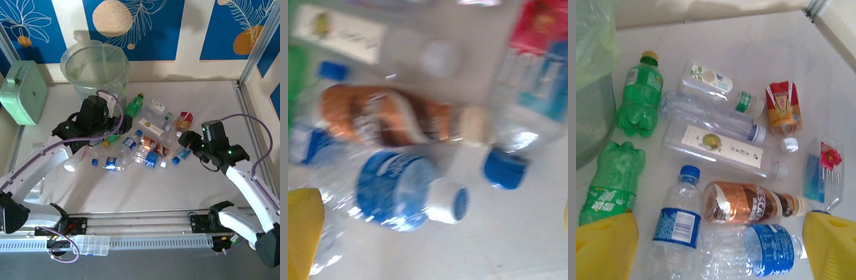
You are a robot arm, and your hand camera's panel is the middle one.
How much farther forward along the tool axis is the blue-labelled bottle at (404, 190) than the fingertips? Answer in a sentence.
The forward offset of the blue-labelled bottle at (404, 190) from the gripper's fingertips along the approach axis is 4.3 inches.
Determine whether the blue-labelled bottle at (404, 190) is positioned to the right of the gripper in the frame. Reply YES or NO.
NO
